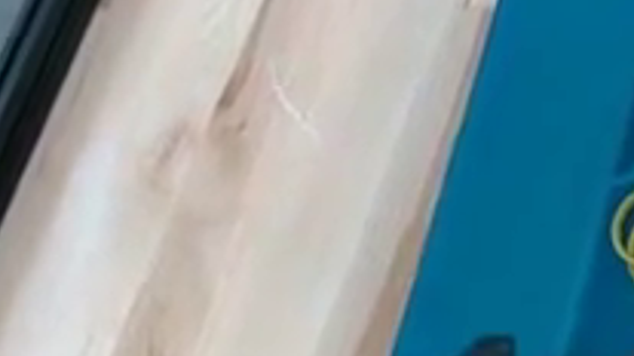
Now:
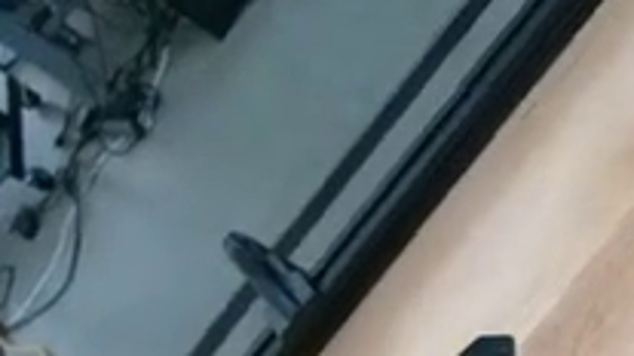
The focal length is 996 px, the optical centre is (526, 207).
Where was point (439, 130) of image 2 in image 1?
out of view
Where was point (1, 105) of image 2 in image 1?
out of view
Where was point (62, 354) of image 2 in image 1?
out of view
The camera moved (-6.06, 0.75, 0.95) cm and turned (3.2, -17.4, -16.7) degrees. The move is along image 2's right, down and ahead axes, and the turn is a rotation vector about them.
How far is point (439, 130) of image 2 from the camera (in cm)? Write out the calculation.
Same point in image 1: out of view, so can't triangulate
Depth ~ 45.1 cm
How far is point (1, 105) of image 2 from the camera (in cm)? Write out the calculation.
Same point in image 1: out of view, so can't triangulate
Depth ~ 303.5 cm
